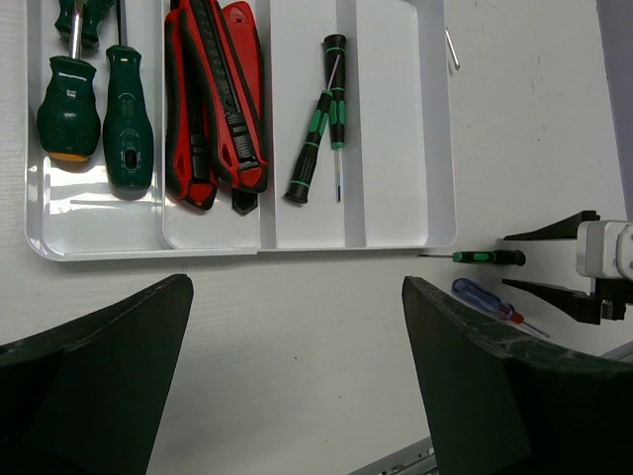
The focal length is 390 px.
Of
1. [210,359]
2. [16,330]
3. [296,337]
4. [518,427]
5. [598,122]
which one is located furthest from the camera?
[598,122]

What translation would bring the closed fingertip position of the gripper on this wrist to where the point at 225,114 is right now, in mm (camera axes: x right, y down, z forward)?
(-53, -105, 121)

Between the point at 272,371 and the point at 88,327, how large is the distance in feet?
0.785

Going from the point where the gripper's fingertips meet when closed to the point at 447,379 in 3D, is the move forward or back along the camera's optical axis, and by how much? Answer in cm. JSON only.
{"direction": "back", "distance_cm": 4.7}

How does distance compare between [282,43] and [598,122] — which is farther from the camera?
[598,122]

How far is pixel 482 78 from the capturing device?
1.483ft

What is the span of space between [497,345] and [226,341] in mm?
249

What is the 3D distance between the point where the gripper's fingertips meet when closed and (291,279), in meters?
0.178

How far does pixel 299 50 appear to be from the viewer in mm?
339

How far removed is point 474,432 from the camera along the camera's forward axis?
86mm

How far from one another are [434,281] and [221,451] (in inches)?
9.96

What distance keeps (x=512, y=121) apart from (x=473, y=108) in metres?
0.069

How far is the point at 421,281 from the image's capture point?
0.441 feet

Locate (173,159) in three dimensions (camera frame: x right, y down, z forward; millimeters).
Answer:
(-92, -55, 264)

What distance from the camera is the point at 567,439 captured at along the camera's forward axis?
58 mm

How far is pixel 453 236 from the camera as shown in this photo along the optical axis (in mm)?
369

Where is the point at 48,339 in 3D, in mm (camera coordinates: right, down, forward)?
(-57, 21, 84)

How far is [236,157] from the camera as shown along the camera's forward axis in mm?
272

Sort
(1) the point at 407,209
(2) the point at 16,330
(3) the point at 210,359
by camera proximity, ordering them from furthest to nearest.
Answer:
(1) the point at 407,209
(3) the point at 210,359
(2) the point at 16,330

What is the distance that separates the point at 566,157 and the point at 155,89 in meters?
0.518

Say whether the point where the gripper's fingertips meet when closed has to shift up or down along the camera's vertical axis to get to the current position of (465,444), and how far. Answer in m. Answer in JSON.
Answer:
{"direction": "down", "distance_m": 0.031}

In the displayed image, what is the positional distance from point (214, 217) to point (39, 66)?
148 millimetres

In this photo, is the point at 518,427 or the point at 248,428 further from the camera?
the point at 248,428

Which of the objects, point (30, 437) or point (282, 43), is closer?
point (30, 437)

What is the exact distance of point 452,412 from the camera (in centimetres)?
9.9

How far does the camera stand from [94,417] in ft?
0.282

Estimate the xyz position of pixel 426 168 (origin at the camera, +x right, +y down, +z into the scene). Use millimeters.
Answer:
(121, -75, 399)
